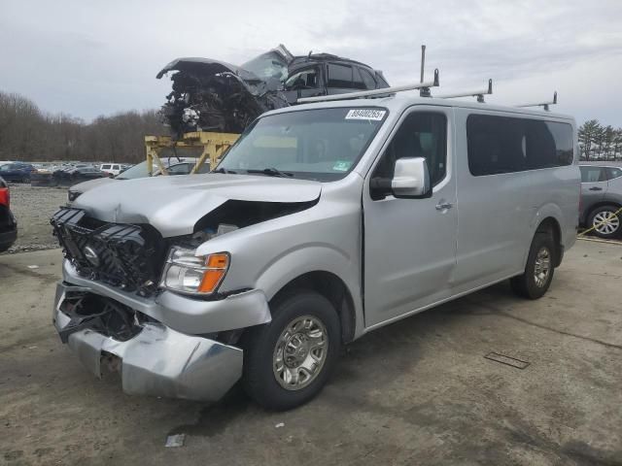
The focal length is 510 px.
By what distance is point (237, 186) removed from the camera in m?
3.05

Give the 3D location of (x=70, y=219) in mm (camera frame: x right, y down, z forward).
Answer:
(-1532, -84, 3232)

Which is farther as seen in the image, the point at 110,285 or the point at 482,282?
the point at 482,282

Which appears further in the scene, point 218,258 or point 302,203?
point 302,203

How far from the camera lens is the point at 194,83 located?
9.92 metres

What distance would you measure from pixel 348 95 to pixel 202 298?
266 centimetres

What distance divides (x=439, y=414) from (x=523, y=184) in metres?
2.72

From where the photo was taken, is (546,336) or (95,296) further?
(546,336)

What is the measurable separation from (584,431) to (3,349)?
439cm

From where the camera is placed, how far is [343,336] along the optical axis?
3.53m

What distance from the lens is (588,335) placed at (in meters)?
4.68

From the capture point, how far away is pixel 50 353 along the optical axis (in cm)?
420

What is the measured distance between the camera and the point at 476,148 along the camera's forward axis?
4.45 m

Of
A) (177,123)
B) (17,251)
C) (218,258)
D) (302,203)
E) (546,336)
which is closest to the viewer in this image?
(218,258)

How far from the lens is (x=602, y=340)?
4539 millimetres

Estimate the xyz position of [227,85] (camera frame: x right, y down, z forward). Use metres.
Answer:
(-1.64, -2.91, 10.04)

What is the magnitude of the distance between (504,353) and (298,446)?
2.19 m

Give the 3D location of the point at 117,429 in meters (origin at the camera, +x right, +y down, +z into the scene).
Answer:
(-1.16, 1.18, 3.05)

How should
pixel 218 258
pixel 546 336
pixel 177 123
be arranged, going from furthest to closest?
pixel 177 123 > pixel 546 336 > pixel 218 258

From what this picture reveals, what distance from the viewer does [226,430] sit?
3.03 meters

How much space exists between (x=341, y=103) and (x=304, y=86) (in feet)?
24.9

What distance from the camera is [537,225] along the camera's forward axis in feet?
17.6

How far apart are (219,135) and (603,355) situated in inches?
274
